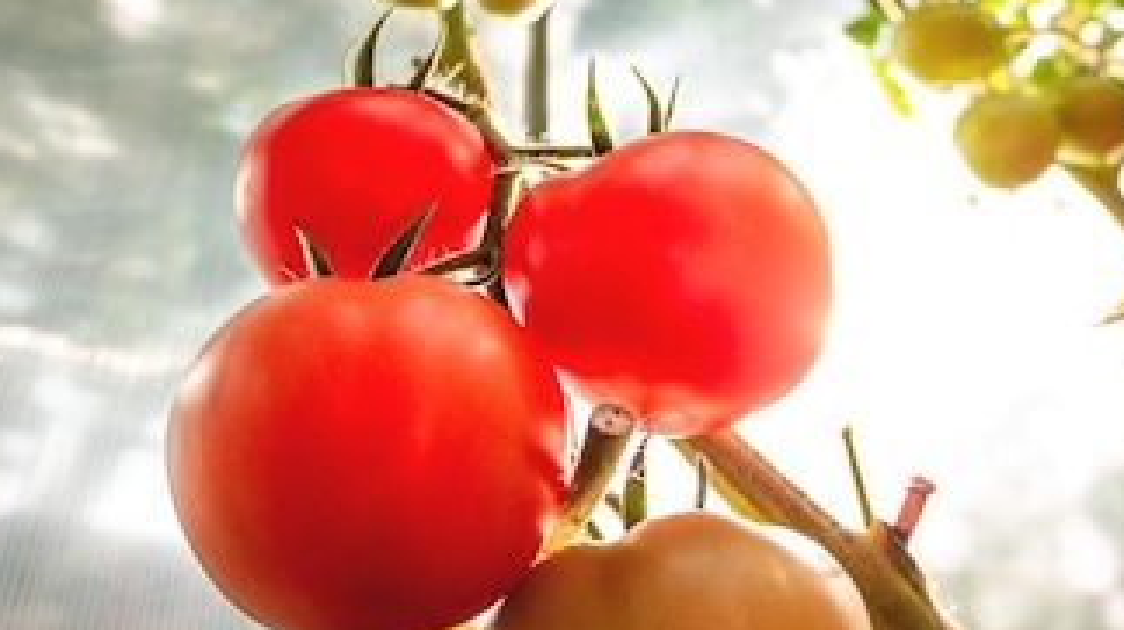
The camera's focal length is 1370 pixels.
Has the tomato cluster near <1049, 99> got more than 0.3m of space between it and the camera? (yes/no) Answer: Yes
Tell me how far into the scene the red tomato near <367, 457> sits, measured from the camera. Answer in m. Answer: Around 0.223m
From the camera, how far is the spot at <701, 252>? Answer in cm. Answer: Around 24.3cm
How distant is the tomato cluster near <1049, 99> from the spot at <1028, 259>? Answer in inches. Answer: Around 8.9in
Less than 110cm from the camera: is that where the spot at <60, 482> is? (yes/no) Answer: Yes
